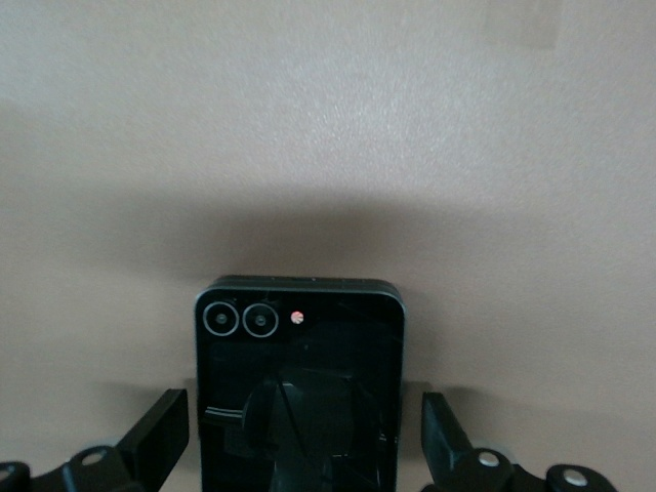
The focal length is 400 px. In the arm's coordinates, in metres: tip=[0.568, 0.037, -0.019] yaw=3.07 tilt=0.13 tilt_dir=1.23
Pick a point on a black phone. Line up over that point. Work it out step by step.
Black phone: at (300, 390)
Going straight down, the gripper lands at: (306, 400)
Error right in the image ≈ 0.001 m
Error up in the image ≈ 0.021 m
Image right, in the arm's axes = (cos(yaw), sin(yaw)) = (cos(3.07), sin(3.07)) = (-0.997, 0.072)
Image up, in the arm's axes = (-sin(yaw), cos(yaw)) = (-0.072, -0.997)
Move = error right × image right + error up × image up = 0.001 × (-0.997, 0.072) + 0.021 × (-0.072, -0.997) = (-0.003, -0.021) m
Target = tip + move = (0.568, 0.037) + (-0.003, -0.021) = (0.565, 0.016) m
Distance to move = √((-0.003)² + (-0.021)²) = 0.021 m
Lined up to begin with (within 0.02 m)? 0.021 ≥ 0.02, so no
